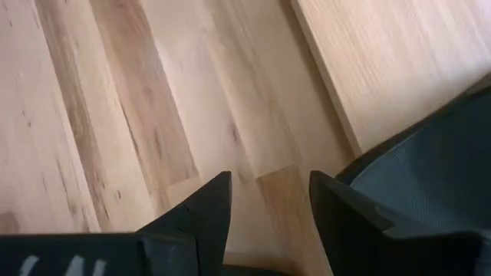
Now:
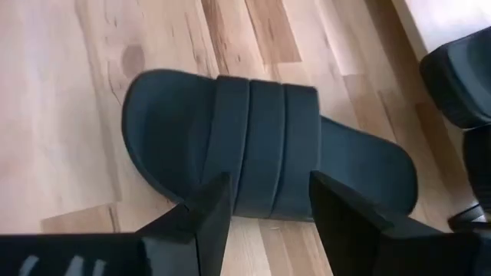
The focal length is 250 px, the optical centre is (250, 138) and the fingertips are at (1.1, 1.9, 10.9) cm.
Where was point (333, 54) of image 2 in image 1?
[244, 150]
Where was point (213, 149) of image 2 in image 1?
out of view
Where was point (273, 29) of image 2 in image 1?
[161, 141]
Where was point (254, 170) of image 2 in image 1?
out of view
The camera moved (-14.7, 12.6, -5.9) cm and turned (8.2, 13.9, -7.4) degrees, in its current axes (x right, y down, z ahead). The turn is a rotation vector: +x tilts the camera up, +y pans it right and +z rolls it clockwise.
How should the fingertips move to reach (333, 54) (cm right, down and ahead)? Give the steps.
In image 1: (244, 150)
Lens distortion: small
With the camera's turn undone = (244, 150) rotated by (-8.2, -13.9, 7.4) degrees = (177, 183)
Shift in x = 177 − 333 = -156 px
Pixels from centre = 177 − 250 = -73 px
Depth = (focal length × move right − pixels from centre × move ahead) ÷ shift = (250 × (-14.7) − (-73) × (-5.9)) ÷ (-156) = (-3675 − 430.7) ÷ (-156) = -4105.7 ÷ (-156) = 26.3 cm
Right of the camera = (x − centre x) × depth ÷ focal length = (333 − 250) × 26.3 ÷ 250 = 8.7 cm
Down from the camera = (y − centre y) × depth ÷ focal length = (54 − 138) × 26.3 ÷ 250 = -8.8 cm
Offset = (right, down, depth) − fingertips = (8.7, -8.8, 26.3) − (1.1, 1.9, 10.9) = (7.6, -10.7, 15.4) cm
Is that point where the fingertips would close? no
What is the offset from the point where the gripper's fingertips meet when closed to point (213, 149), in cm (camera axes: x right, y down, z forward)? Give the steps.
In image 1: out of view, so can't triangulate
Depth by eye ≈ 14.3 cm
Right of the camera = (x − centre x) × depth ÷ focal length = (213 − 250) × 14.3 ÷ 250 = -2.1 cm
Down from the camera = (y − centre y) × depth ÷ focal length = (149 − 138) × 14.3 ÷ 250 = 0.6 cm
Offset = (right, down, depth) − fingertips = (-2.1, 0.6, 14.3) − (1.1, 1.9, 10.9) = (-3.2, -1.3, 3.4) cm
Is that point where the fingertips would close? no
